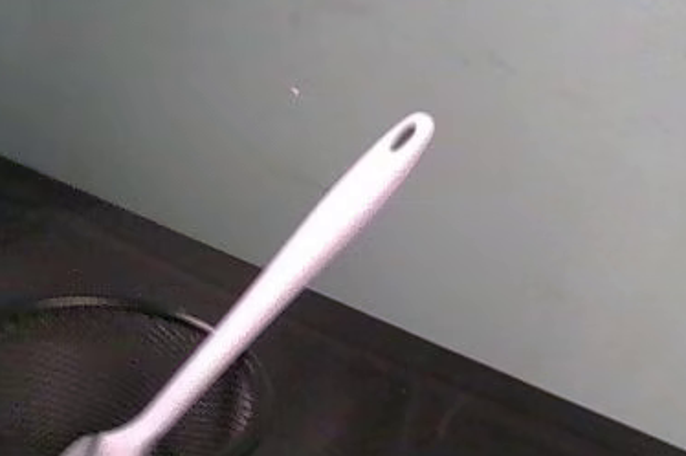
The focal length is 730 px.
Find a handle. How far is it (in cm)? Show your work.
Pixel: (378, 173)
Endpoints: (137, 425), (432, 119)
Size in the image = √((432 − 137)² + (425 − 119)²) = 425 px
True size ≈ 13.3 cm
Distance = focal length × true size / size in the image = 730 × 13.3 / 425 = 22.8 cm
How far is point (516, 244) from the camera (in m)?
0.748
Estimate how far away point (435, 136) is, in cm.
73.1
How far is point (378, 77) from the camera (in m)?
0.725
